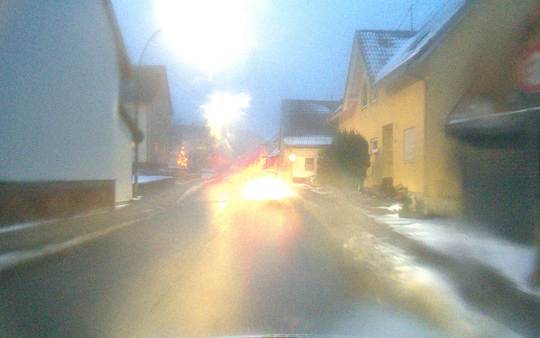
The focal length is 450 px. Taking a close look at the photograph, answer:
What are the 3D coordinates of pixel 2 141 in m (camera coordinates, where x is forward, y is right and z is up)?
(9.57, -5.72, 0.49)

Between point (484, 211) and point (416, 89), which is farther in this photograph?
point (416, 89)

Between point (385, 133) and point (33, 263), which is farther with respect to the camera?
point (385, 133)

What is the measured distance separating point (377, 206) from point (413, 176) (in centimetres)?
213

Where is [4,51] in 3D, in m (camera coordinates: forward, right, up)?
(9.61, -5.71, 2.32)

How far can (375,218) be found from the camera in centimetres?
1377

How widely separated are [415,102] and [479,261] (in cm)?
950

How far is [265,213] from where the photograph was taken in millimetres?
17072

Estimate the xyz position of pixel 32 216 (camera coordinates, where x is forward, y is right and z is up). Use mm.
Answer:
(10485, -5589, -1097)

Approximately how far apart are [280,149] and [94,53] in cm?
2503

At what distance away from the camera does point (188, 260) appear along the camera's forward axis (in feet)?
24.4

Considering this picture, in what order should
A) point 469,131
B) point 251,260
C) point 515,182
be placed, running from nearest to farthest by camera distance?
1. point 251,260
2. point 515,182
3. point 469,131

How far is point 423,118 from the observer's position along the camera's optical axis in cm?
1518

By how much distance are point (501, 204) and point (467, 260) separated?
2.93 metres

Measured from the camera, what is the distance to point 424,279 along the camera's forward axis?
5.45 meters

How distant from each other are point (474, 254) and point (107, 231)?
25.6 feet

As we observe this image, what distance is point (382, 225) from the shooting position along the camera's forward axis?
11976 mm

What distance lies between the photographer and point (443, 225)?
11.6 m

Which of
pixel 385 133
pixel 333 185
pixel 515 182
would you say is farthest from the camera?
pixel 333 185

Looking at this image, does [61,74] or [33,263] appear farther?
[61,74]

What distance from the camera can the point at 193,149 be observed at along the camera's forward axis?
53.0 m

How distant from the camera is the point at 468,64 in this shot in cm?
1447

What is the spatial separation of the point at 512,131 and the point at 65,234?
9488 mm
